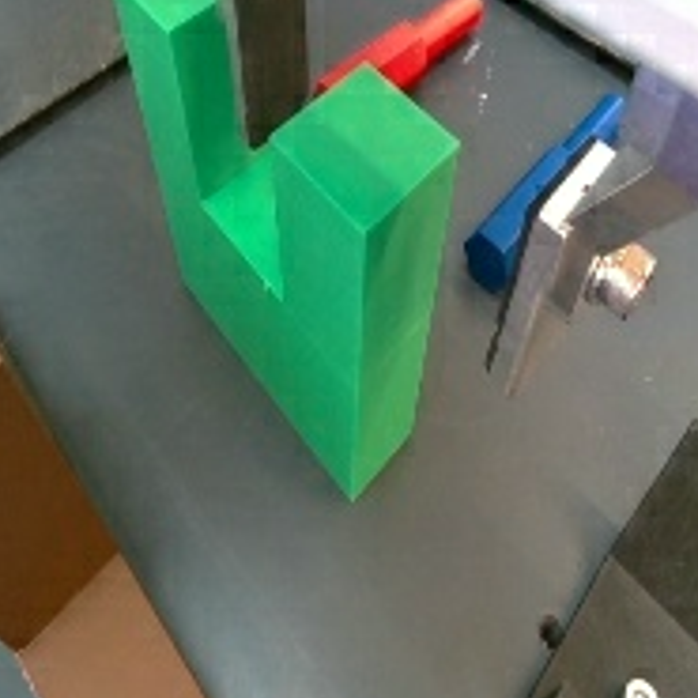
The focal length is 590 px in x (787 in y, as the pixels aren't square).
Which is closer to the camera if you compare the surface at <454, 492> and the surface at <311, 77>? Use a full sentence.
Depth-wise, of the surface at <454, 492> and the surface at <311, 77>, the nearer is the surface at <454, 492>.
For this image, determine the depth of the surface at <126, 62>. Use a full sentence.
From where the picture was taken, the surface at <126, 62> is about 0.298 m away.
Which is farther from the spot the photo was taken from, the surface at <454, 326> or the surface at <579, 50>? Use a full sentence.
When the surface at <454, 326> and the surface at <579, 50> are compared by camera distance, the farther is the surface at <579, 50>.
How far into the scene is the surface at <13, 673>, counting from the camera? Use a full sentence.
The depth of the surface at <13, 673> is 0.174 m.
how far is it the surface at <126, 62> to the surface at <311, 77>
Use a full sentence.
The segment joining the surface at <126, 62> and the surface at <311, 77> has a length of 0.095 m.
